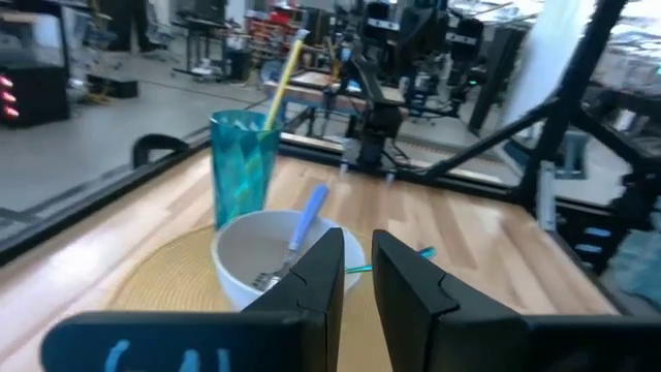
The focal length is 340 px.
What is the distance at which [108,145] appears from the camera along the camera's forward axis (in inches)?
109.09

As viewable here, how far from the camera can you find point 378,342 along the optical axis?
339 millimetres

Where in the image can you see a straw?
(284, 76)

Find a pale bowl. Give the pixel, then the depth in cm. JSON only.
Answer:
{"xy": [253, 259], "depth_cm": 38.4}

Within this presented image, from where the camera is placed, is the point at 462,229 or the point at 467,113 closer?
the point at 462,229

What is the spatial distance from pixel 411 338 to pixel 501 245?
582mm

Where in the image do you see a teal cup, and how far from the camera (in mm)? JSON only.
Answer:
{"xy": [243, 166], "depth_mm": 414}

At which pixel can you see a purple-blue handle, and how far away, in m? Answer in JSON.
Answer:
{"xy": [308, 216], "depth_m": 0.400}

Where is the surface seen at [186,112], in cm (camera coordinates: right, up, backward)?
(-172.3, 91.9, -391.6)

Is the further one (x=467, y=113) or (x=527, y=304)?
(x=467, y=113)

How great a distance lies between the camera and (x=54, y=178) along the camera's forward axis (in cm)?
219.2

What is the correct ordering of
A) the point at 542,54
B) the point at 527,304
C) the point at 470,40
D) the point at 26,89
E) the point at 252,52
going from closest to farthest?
the point at 527,304 < the point at 470,40 < the point at 26,89 < the point at 542,54 < the point at 252,52

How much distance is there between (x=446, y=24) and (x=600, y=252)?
66.9 cm

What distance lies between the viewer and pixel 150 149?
0.641 m

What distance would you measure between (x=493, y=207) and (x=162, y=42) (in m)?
5.275

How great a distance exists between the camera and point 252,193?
1.436ft

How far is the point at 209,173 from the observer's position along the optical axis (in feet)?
2.100

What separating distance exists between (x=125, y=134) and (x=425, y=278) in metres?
3.555

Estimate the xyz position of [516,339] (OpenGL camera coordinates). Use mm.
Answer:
(21, -17, -38)

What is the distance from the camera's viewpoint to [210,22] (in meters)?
4.632

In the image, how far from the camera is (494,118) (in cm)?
440.6
